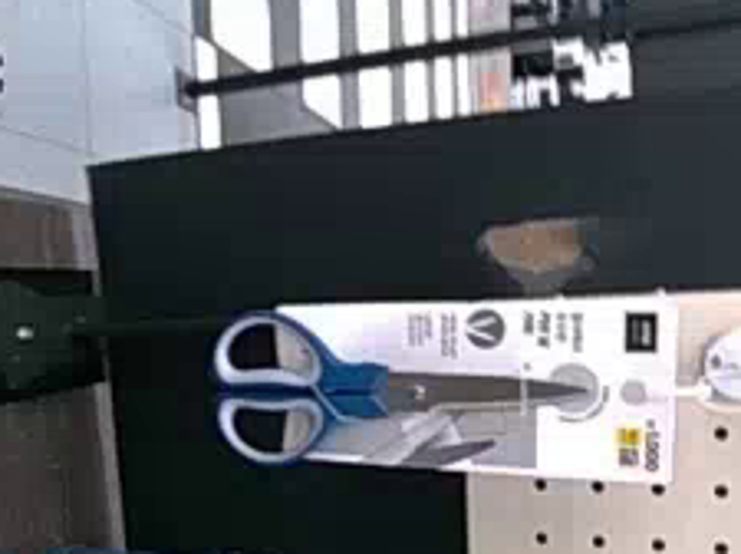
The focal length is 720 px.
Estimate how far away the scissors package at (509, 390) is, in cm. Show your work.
Actual span ≈ 15.1 cm
Edges: (311, 390), (673, 390)
Span in the image = 673 − 311 = 362 px
Distance = focal length × actual span ÷ span in the image = 720 × 15.1 ÷ 362 = 30.0 cm
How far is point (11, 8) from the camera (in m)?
1.494
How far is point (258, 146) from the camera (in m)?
0.457
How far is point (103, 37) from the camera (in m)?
1.770
